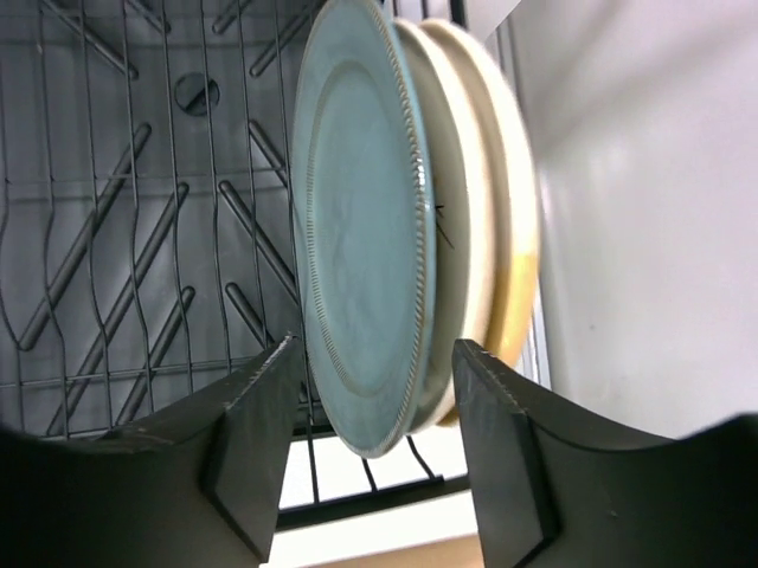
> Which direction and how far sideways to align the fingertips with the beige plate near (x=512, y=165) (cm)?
right by 4.7 cm
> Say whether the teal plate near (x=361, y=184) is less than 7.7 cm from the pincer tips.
no
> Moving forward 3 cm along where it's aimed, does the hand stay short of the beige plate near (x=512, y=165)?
yes
